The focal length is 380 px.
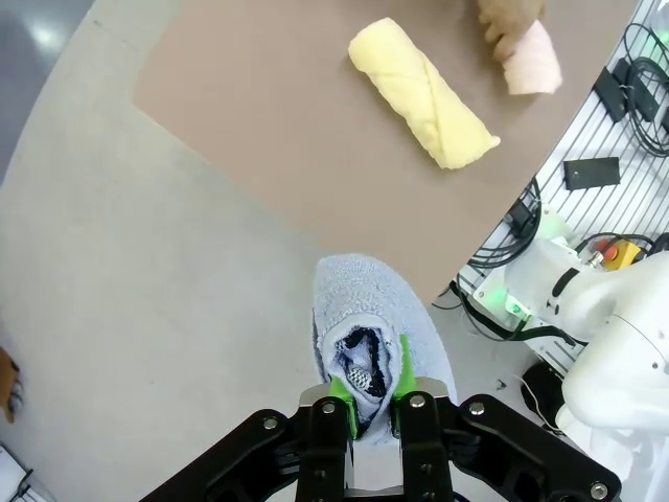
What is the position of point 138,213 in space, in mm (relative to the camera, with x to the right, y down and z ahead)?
(-779, -188, 1437)

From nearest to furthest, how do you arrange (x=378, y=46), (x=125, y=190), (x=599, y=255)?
(x=378, y=46)
(x=599, y=255)
(x=125, y=190)

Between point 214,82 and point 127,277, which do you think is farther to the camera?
point 127,277

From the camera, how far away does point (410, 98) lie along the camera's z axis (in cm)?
43.6

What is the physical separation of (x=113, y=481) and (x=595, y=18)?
9.432 feet

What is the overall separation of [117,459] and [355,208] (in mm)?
2098

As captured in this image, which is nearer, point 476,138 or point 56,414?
point 476,138

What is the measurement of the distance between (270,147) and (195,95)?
133 millimetres

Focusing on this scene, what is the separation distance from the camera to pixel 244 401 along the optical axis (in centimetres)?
169.9

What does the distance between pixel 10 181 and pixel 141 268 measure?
2.682 ft

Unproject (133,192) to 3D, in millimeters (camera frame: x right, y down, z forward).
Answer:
(-796, -273, 1412)

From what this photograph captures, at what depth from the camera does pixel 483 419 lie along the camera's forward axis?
3.82 inches

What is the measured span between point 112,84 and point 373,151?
132.7 cm

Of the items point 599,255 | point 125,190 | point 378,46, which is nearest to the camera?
point 378,46

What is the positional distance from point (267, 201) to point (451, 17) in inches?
16.56

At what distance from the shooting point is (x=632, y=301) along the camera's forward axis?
1.228 ft

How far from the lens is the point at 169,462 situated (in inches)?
69.12

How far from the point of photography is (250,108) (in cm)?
49.5

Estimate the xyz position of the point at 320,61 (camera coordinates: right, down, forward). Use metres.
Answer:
(-0.009, -0.284, 0.495)

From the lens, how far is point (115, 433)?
1.680 meters

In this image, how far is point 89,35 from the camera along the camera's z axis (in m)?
1.192

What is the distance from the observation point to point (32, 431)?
64.81 inches
